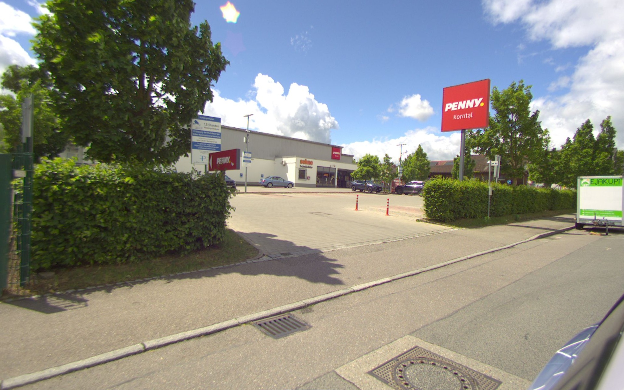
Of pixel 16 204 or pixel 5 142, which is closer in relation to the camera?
pixel 16 204

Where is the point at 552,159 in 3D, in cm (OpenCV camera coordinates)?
(1762, -221, 2322)

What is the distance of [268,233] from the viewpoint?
866 cm

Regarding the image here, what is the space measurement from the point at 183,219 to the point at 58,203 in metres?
1.94

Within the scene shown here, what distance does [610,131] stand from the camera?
125ft

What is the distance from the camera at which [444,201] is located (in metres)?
12.9

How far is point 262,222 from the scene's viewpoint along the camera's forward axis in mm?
10185

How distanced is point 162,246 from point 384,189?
35458 millimetres

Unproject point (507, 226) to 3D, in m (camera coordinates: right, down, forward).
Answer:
(8.12, 1.36, 13.15)

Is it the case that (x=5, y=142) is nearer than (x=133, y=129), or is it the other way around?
(x=133, y=129)

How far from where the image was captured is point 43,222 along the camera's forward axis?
4615 millimetres

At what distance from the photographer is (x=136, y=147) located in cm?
710

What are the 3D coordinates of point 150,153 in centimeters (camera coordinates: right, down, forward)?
(-388, -91, 797)

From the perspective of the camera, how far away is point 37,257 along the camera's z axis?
15.3 feet

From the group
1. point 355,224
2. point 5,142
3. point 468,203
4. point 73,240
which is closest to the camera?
point 73,240

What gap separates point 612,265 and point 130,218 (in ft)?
31.9

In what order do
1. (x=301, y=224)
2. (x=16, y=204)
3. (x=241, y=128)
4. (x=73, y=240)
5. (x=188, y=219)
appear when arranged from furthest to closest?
(x=241, y=128) > (x=301, y=224) > (x=188, y=219) > (x=73, y=240) > (x=16, y=204)

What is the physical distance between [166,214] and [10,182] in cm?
221

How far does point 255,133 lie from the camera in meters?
47.4

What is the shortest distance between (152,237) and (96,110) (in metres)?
2.72

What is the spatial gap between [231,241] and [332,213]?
709cm

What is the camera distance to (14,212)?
164 inches

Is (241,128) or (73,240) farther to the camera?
(241,128)
